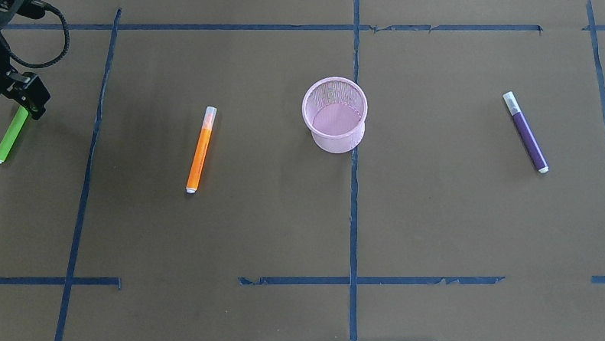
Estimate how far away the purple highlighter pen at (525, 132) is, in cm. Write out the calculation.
Physical size ≈ 13.6 cm
Edges: (506, 92), (544, 172)
Size in pixels = √((544 − 506)² + (172 − 92)²) = 89 px
Focal length ≈ 530 px
Distance from the camera = focal length × physical size / size in pixels = 530 × 13.6 / 89 = 81.0 cm
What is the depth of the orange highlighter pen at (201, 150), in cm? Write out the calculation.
Physical size ≈ 13.6 cm
Edges: (190, 193), (212, 106)
Size in pixels = √((212 − 190)² + (193 − 106)²) = 90 px
Distance from the camera = focal length × physical size / size in pixels = 530 × 13.6 / 90 = 80.1 cm
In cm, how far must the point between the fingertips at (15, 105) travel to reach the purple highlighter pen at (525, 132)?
78.4
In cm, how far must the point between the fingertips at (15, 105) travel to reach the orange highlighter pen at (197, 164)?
29.9
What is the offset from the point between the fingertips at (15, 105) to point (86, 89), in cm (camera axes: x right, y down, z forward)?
9.1, -2.5, 3.4
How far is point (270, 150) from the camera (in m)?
0.824
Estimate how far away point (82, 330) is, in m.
0.732
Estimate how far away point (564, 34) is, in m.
0.897
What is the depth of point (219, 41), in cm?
88.7
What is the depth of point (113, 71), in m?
0.862
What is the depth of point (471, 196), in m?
0.797
